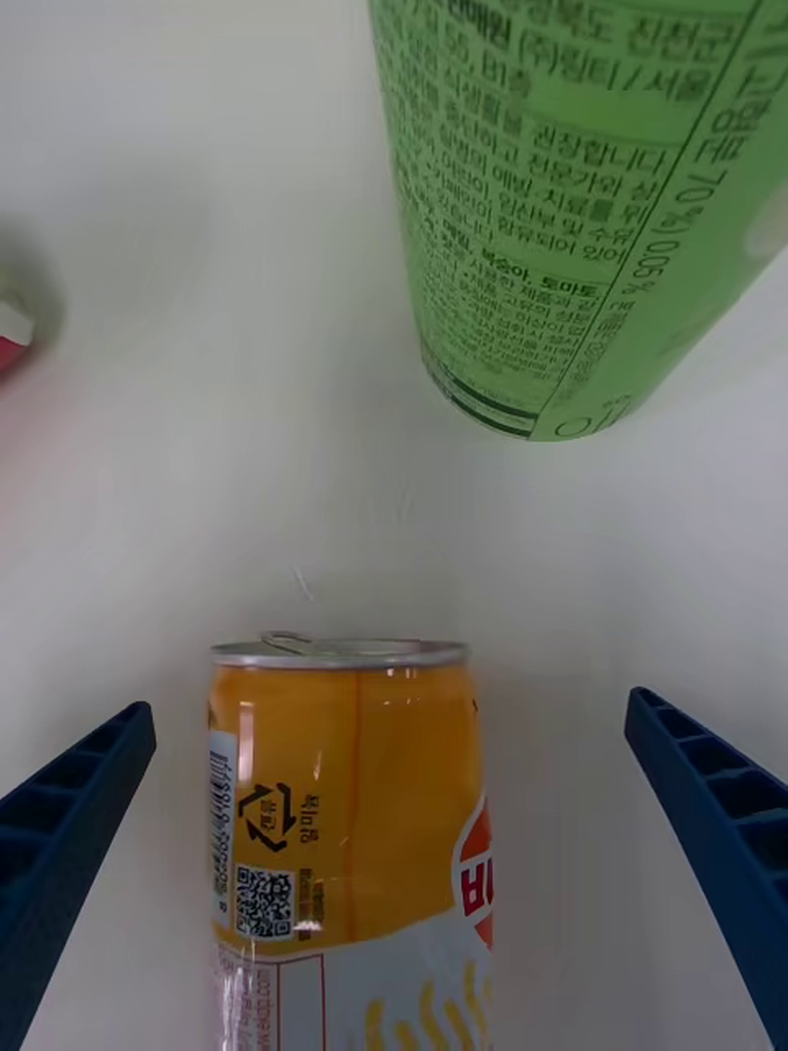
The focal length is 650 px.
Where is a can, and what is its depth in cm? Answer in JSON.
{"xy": [347, 823], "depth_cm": 10.2}
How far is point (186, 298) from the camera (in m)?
0.173
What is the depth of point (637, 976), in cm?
14.1
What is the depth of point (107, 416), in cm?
17.0
